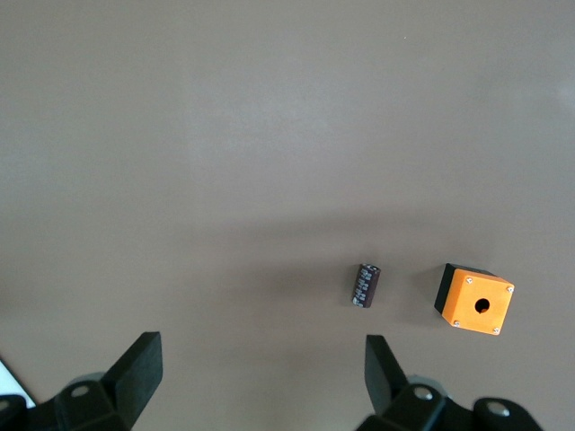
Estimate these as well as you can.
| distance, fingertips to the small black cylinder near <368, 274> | 15in |
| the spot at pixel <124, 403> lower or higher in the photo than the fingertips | lower |
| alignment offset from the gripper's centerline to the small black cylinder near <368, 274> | right: 5in, then down: 3in |
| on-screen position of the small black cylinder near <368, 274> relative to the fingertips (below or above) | above |
